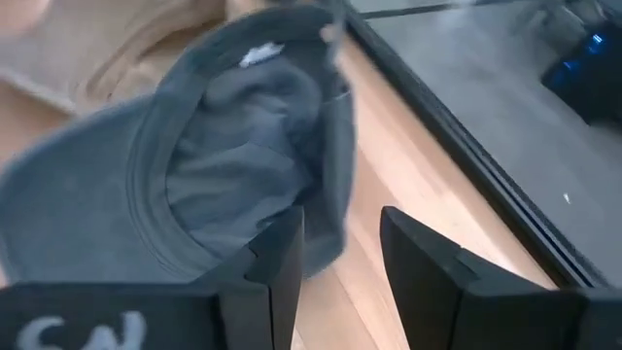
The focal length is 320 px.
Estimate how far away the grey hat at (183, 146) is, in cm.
21.2
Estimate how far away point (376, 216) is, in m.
0.299
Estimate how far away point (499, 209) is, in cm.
33.6
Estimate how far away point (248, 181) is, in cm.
24.7
